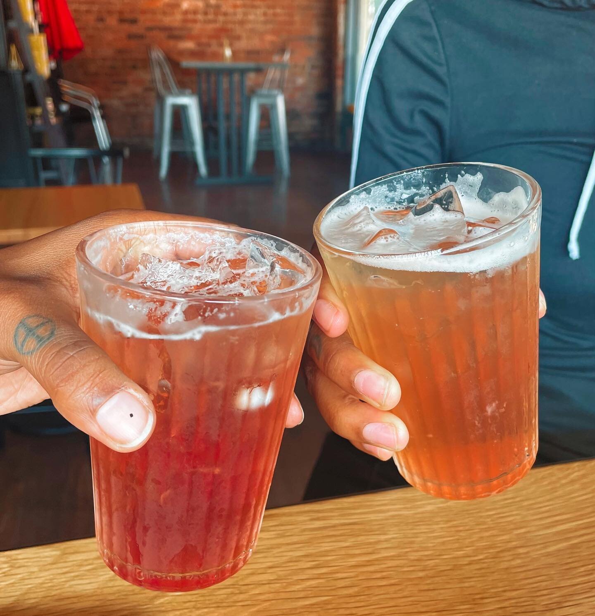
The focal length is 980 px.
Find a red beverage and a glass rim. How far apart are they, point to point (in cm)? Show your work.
Red beverage: at (194, 391), depth ~ 34.8 cm
Glass rim: at (193, 297), depth ~ 33.1 cm
Gap in the image plane ~ 3.3 cm
Depth gap = 34.8 - 33.1 = 1.7 cm
Total distance = sqrt(gap in the image plane**2 + depth gap**2) = sqrt(3.3**2 + 1.7**2) = 3.7 cm
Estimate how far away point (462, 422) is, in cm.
41.5
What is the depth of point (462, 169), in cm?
45.7
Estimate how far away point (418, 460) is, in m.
0.439
